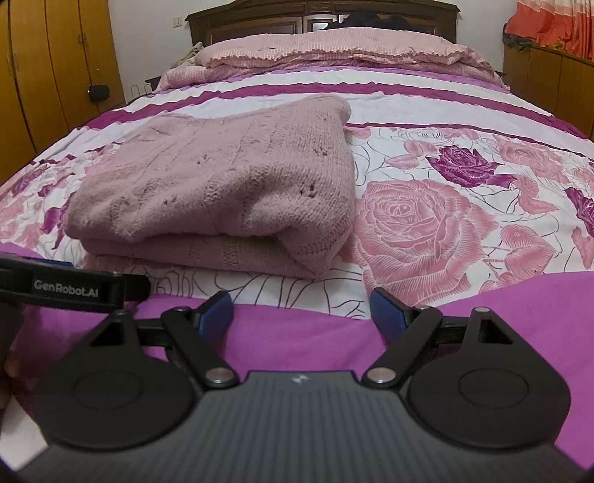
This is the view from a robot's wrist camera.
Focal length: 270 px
what is distance of the dark wooden headboard at <319, 14> to the camera
Answer in metres. Roughly is fine. Tell me briefly.
=> I'd estimate 1.61 m.
what is distance of point <120, 100> to the camera
Answer in metres. Roughly is fine. Tell me briefly.
=> I'd estimate 2.12 m.
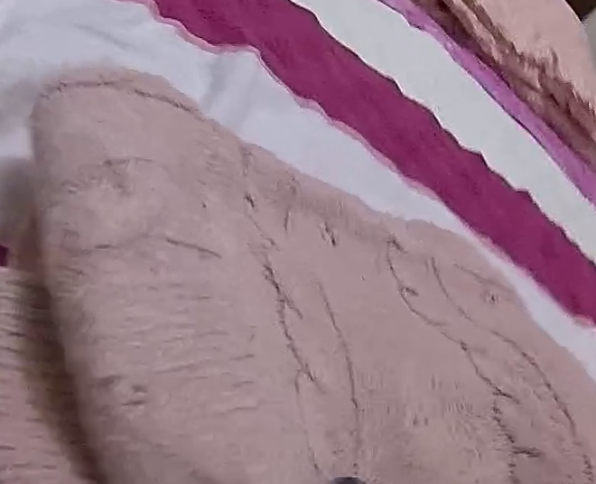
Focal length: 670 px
what is distance of point <279, 468> to the camera
Answer in metres. Roughly is fine. Tell me briefly.
=> I'd estimate 0.12 m.
what is distance of point <249, 440> to the camera
Answer in metres. Roughly is fine. Tell me briefly.
=> I'd estimate 0.12 m.
